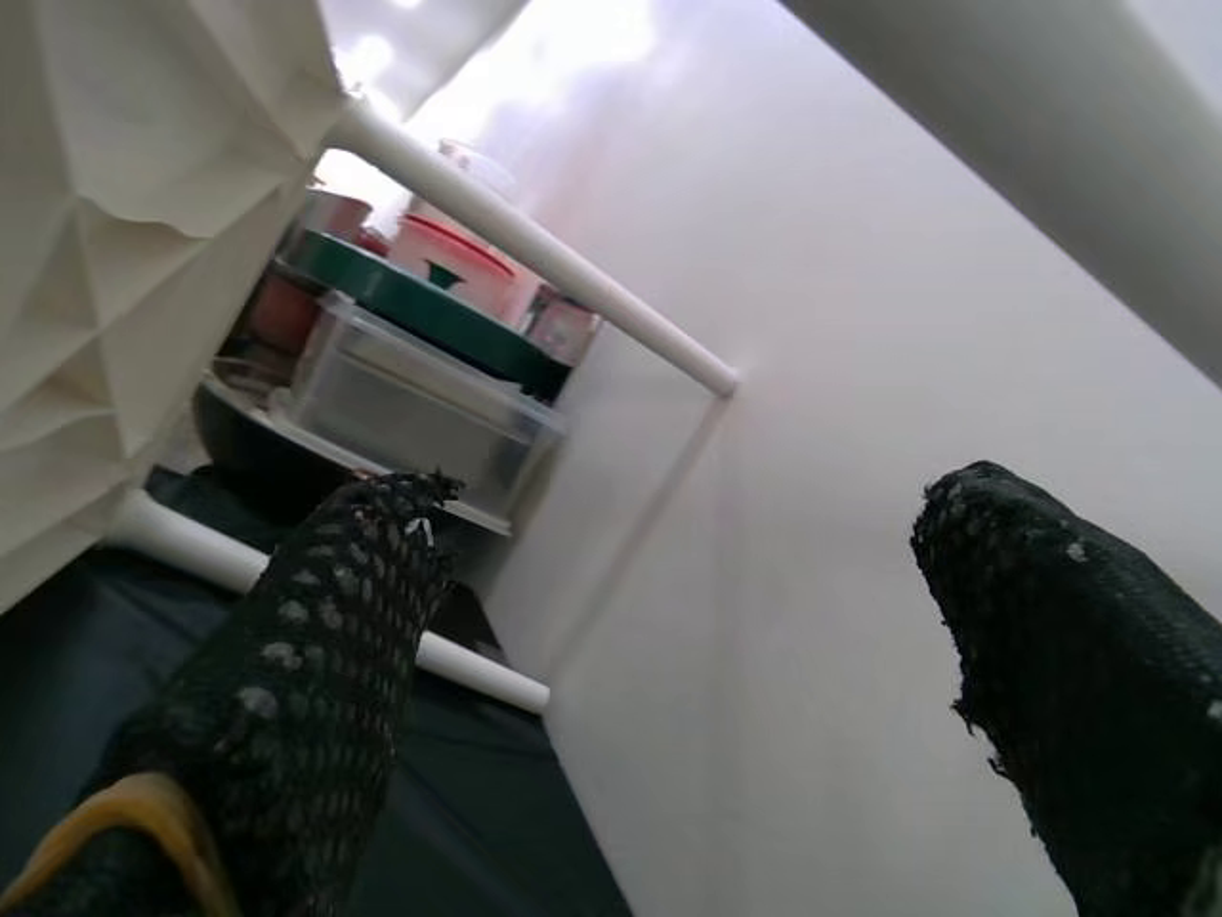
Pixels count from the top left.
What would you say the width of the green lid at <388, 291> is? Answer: I'd say 5.5 cm.
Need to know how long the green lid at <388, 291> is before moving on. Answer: That's around 34.8 cm.
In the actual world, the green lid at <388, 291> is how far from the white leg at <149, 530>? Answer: 37.4 cm
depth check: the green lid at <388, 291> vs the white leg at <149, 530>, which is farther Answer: The green lid is the more distant one.
